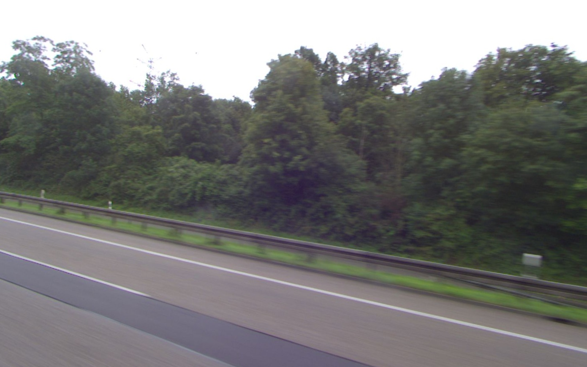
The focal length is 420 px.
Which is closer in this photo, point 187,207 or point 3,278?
point 3,278

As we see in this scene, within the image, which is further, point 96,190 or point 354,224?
point 96,190

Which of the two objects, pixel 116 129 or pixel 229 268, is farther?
pixel 116 129

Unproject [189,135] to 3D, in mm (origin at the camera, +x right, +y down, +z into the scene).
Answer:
(-11732, -5217, 47290)

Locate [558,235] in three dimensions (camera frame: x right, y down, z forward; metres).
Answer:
(16.46, 3.14, 26.46)

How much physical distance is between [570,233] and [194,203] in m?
27.7

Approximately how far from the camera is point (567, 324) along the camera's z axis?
29.8 ft

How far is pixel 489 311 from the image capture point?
9.36 metres

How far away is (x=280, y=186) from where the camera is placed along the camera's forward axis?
34.0 m

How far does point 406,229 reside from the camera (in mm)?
28990

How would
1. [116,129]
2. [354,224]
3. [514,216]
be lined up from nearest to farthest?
[514,216] < [354,224] < [116,129]

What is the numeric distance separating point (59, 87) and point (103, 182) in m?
10.1

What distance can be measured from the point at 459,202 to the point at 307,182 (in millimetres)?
11158

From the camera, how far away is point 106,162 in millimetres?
41067

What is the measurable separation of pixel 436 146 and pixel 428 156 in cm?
212

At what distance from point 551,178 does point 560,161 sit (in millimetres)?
2499

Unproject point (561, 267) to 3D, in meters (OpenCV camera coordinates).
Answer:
(16.14, 4.93, 25.45)

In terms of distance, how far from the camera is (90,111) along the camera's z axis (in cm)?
4221

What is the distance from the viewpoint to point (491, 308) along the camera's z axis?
1013cm

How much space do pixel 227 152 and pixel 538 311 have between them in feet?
151

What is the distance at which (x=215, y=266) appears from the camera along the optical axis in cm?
1086

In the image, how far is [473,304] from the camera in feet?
33.5

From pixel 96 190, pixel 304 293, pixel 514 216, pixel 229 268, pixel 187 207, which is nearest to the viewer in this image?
pixel 304 293
